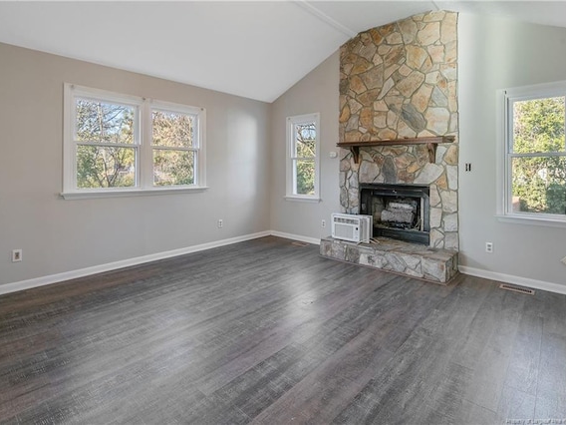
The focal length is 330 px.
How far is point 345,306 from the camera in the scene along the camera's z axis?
3204 millimetres

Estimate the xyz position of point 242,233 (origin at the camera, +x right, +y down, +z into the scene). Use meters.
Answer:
(-0.75, 0.40, 6.18)

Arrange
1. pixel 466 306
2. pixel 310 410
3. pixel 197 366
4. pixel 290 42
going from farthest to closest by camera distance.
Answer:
pixel 290 42, pixel 466 306, pixel 197 366, pixel 310 410

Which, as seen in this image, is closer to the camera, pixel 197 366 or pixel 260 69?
pixel 197 366

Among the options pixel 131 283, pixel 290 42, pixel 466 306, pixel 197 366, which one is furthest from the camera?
pixel 290 42

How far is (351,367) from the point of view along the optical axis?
221 centimetres

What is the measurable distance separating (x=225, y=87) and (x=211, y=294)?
11.6 ft

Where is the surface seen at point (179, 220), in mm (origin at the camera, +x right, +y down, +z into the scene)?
(-1600, 132, 5202)

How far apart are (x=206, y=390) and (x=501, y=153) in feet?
12.9

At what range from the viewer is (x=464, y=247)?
418cm

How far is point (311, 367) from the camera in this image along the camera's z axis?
2.22m

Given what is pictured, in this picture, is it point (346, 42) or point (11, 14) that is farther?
point (346, 42)

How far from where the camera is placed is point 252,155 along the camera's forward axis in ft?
20.5

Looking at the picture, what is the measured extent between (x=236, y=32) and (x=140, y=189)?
248 centimetres

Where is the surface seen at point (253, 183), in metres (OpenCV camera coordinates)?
(-0.55, -0.56, 6.32)

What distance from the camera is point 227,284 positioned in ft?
12.7

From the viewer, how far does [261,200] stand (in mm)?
6491

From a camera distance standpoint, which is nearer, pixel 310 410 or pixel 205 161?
pixel 310 410

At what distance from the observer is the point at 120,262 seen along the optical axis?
14.8 ft

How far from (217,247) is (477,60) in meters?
4.58

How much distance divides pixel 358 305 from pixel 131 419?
2121mm

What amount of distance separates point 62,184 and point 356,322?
363 cm

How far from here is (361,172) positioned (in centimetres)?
523
